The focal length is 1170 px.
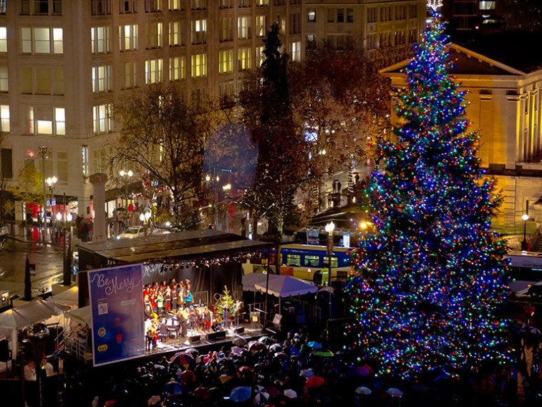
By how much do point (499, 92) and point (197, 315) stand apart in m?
40.9

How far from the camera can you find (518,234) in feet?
234

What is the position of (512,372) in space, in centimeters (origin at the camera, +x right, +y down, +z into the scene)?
(831, 581, 4028)

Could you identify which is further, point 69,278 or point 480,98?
point 480,98

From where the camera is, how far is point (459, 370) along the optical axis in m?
39.2

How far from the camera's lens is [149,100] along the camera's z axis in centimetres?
7501

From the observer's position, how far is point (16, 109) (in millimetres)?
78943

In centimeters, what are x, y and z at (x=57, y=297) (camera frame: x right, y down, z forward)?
(-852, 376, 4657)

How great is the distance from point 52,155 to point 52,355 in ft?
127

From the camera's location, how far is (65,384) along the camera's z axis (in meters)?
37.3

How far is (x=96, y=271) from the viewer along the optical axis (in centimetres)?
3896

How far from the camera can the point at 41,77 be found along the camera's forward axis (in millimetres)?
78768

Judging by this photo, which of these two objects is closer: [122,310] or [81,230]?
[122,310]

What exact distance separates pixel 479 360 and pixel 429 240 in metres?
4.44

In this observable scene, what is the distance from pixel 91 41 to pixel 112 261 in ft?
130

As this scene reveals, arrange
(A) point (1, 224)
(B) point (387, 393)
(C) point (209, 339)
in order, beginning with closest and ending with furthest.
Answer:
1. (B) point (387, 393)
2. (C) point (209, 339)
3. (A) point (1, 224)

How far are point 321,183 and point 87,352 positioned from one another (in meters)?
36.4

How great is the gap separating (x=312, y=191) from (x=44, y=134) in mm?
19133

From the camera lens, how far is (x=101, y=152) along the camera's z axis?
261ft

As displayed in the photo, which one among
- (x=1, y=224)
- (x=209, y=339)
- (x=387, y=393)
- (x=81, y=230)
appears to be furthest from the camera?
(x=81, y=230)

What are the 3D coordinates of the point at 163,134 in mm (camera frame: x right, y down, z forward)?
(-6838, -4399, 74266)

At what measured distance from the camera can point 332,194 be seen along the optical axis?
79.0 m

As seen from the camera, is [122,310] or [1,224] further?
[1,224]
